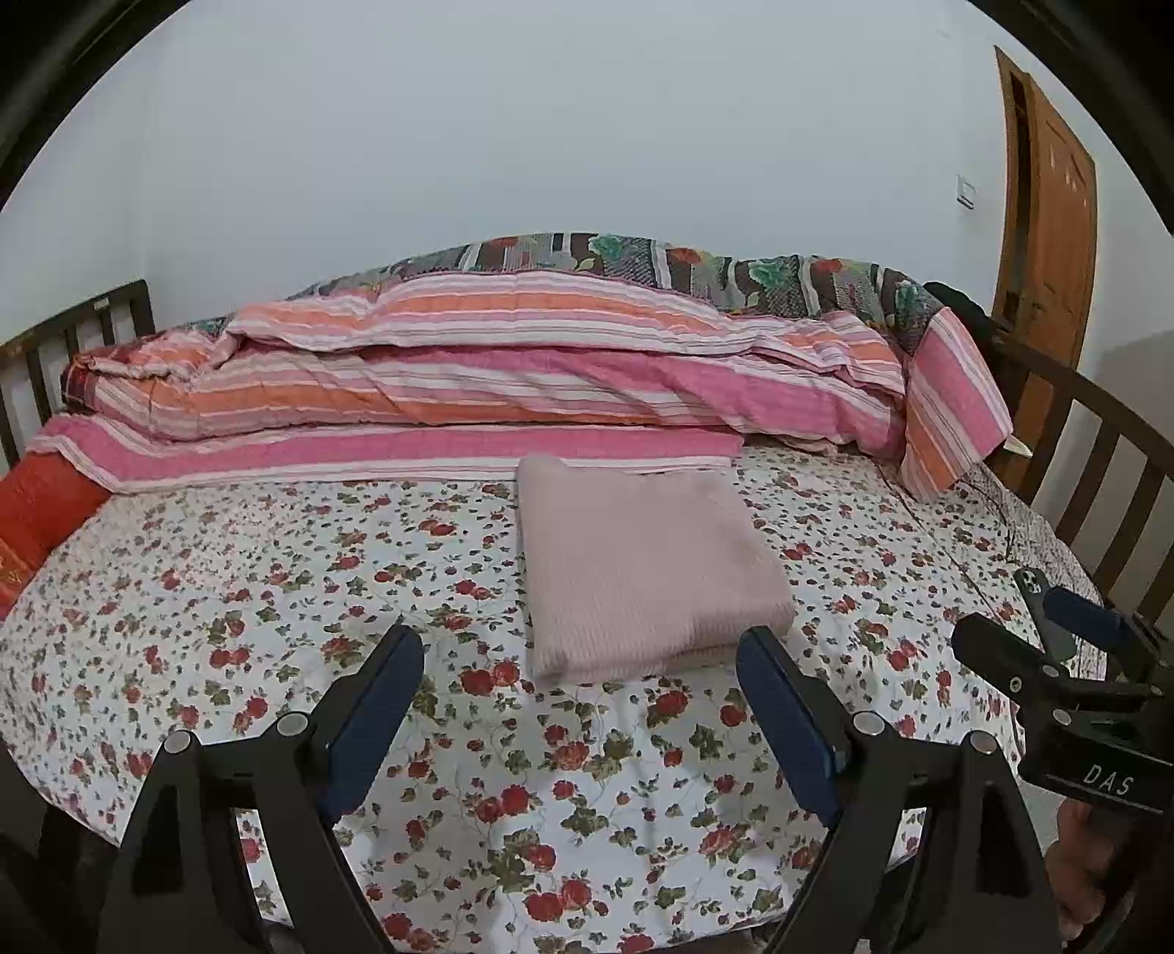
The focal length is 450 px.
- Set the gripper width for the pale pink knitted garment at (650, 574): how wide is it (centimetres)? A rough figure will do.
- 20 cm
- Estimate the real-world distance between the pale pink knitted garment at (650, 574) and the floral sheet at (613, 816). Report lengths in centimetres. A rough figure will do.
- 18 cm
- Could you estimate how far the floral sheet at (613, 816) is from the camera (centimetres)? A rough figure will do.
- 23 cm
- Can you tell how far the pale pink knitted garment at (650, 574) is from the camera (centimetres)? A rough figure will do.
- 33 cm
